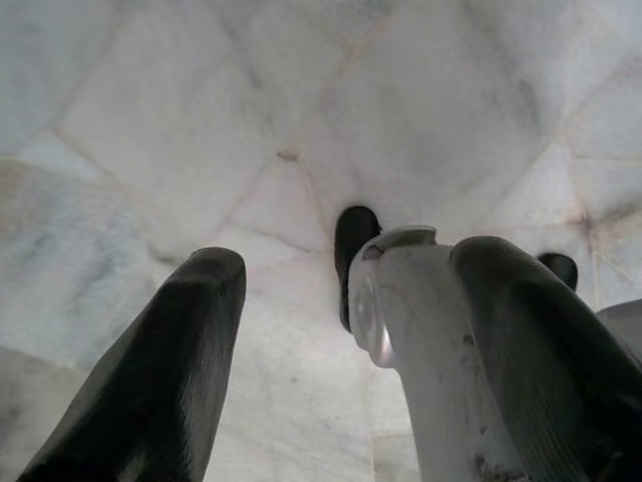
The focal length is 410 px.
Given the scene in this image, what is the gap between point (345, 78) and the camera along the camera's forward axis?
589mm

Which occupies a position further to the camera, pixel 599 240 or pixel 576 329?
pixel 599 240

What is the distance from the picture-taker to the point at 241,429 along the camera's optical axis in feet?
2.17

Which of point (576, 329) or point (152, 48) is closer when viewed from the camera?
point (576, 329)

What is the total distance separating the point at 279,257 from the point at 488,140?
0.35m

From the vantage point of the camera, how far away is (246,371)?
25.75 inches

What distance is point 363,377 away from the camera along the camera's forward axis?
637 millimetres

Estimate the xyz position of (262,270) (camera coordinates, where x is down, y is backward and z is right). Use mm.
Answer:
(45, -631, -97)

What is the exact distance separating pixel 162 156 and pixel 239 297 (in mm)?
588

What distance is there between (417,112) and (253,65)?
251mm

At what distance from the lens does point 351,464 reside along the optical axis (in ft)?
2.15

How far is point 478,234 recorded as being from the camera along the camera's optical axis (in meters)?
0.60

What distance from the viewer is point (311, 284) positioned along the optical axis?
0.63m

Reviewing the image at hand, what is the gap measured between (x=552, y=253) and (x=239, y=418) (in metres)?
0.55

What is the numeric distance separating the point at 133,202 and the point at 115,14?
0.918 feet

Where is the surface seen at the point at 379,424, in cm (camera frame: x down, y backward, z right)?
(29.1, -64.5, 8.7)

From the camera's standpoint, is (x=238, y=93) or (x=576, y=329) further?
(x=238, y=93)

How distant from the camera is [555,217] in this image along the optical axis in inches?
23.38

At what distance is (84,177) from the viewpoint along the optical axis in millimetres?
632

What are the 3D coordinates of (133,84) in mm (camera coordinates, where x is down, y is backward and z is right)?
(-238, -610, -289)

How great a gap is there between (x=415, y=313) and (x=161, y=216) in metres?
0.55
